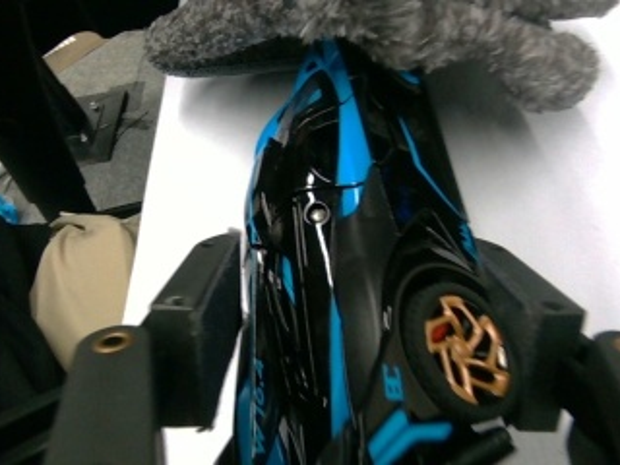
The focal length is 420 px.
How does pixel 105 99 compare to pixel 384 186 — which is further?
pixel 105 99

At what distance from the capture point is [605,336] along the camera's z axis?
6.4cm

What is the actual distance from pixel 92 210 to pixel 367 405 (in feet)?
1.595

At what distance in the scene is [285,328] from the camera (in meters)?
0.080

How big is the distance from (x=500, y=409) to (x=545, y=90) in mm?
107

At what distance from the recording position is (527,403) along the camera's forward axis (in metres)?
0.068

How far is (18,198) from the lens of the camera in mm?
1129

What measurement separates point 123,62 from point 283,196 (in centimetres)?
159.0

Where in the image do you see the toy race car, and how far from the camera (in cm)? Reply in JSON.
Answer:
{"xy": [349, 243], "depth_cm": 7.6}

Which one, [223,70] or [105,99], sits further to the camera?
[105,99]

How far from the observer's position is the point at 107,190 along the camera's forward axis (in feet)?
3.623

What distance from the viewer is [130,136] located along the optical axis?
1.213 meters

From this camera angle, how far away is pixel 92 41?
143.5 cm

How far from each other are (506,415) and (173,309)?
2.14 inches

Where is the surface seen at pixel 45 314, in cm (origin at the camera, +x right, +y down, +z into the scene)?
(-16.4, 5.1, 25.7)

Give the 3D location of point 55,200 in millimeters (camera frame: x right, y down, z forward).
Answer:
(-269, -34, 439)

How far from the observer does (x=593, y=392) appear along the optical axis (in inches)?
2.34
